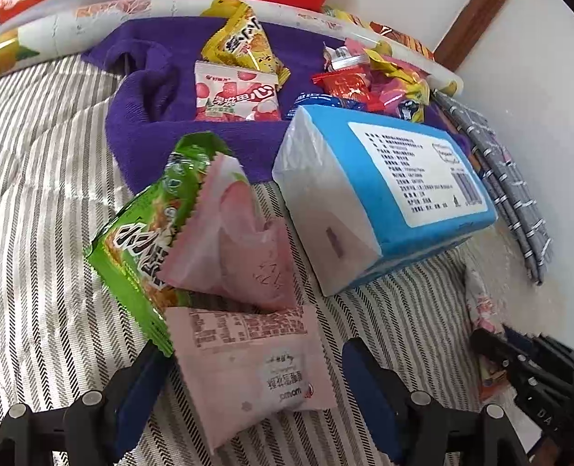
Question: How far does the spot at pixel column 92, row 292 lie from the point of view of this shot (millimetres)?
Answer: 107 millimetres

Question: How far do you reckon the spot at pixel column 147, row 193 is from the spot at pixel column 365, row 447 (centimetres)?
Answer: 16.9 centimetres

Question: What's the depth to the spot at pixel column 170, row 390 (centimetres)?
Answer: 9.9 centimetres

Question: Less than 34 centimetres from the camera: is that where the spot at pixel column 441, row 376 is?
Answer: yes

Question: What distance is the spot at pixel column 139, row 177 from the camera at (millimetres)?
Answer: 125 millimetres

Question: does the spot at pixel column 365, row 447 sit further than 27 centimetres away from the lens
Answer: no

